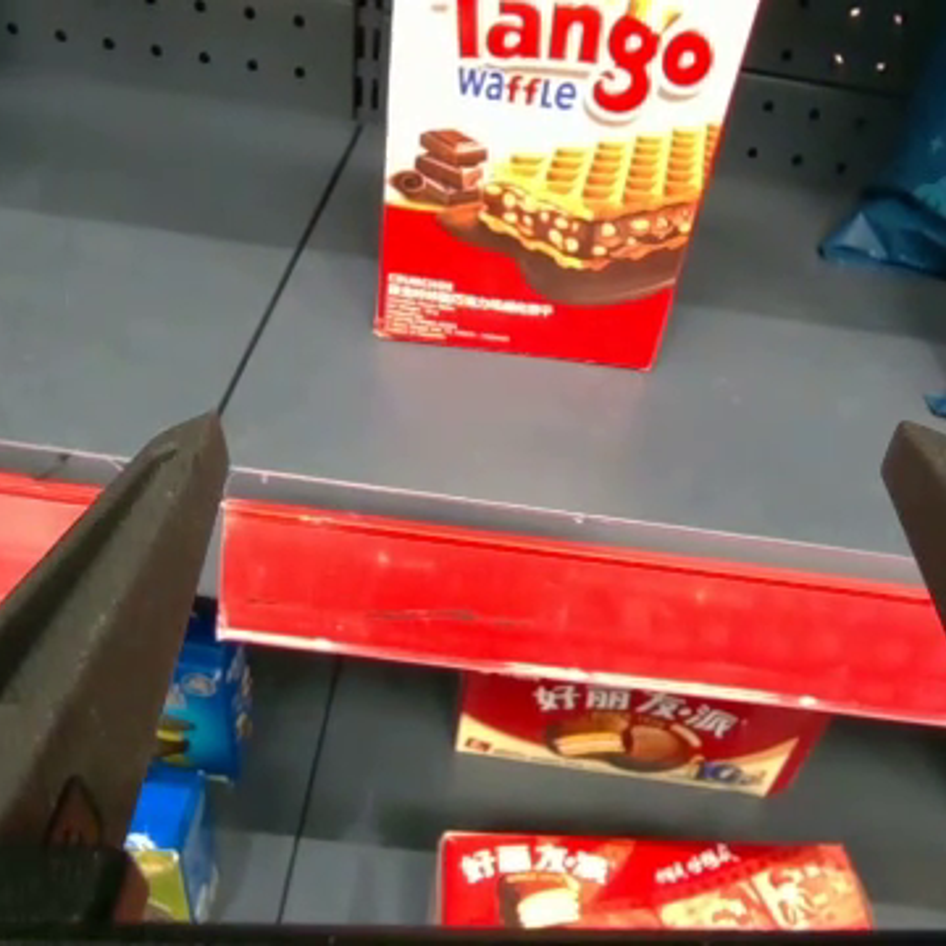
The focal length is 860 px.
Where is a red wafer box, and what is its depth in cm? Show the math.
Location: (518, 881)
Edge pixels: (437, 881), (857, 881)
Size in pixels = 857 − 437 = 420 px
Physical size ≈ 25.9 cm
Depth = focal length × physical size / size in pixels = 860 × 25.9 / 420 = 53.0 cm
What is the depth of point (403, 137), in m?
0.267
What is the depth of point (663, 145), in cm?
27.8
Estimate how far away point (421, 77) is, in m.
0.255
